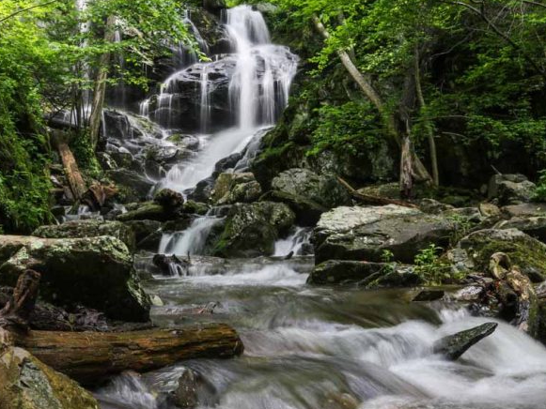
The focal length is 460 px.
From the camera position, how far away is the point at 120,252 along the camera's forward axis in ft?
14.2

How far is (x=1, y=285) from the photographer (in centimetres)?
356

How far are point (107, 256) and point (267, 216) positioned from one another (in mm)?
7239

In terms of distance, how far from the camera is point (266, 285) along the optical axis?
25.2 feet

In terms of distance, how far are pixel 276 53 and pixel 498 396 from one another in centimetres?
2449

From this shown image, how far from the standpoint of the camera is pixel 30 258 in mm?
3847

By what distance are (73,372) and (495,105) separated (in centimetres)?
1339

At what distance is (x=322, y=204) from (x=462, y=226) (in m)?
4.82

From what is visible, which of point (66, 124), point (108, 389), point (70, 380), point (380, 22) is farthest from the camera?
point (66, 124)

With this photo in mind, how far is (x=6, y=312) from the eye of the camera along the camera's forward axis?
8.56ft

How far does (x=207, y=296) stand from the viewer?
6.63m

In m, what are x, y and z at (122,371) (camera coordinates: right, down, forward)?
(-1.04, 1.15, 3.09)

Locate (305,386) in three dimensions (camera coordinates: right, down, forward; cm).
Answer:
(26, 148, 374)

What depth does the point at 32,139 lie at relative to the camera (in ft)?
36.2

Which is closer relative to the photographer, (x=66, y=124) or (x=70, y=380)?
(x=70, y=380)

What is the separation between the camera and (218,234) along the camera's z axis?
11.0m

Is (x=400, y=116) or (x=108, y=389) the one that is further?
(x=400, y=116)

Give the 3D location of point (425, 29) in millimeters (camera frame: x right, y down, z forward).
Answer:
(3941, -4561, 12159)

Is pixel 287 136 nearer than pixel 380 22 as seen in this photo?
No

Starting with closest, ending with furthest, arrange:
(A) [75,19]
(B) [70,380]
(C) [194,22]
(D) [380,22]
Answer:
(B) [70,380]
(D) [380,22]
(A) [75,19]
(C) [194,22]

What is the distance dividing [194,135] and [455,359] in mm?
19745

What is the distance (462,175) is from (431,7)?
5189 mm

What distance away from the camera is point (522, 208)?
990 cm
